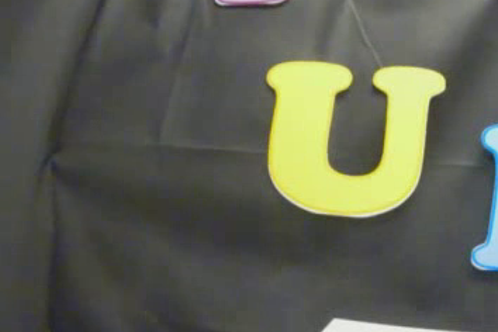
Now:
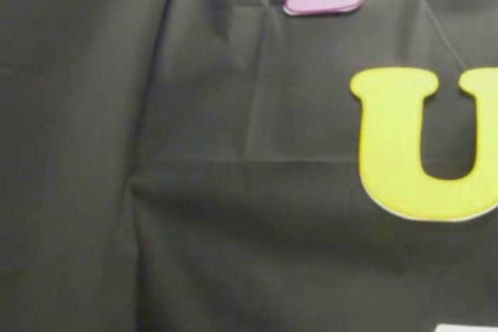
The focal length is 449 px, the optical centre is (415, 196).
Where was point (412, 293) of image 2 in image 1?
[310, 286]
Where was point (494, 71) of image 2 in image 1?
[409, 70]
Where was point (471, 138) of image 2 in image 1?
[380, 135]
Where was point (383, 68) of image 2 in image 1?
[301, 61]
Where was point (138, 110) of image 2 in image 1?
[68, 90]
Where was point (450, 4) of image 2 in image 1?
[376, 2]
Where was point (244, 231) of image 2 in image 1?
[153, 215]
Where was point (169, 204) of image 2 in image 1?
[87, 185]
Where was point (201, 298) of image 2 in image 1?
[111, 281]
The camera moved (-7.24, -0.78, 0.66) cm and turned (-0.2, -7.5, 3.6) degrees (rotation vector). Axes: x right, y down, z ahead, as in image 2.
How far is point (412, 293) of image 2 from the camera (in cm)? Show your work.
In image 1: (310, 286)
Lens distortion: too large to triangulate
Depth ≈ 83.6 cm
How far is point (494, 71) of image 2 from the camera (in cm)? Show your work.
In image 1: (409, 70)
Lens distortion: too large to triangulate
Depth ≈ 84.1 cm
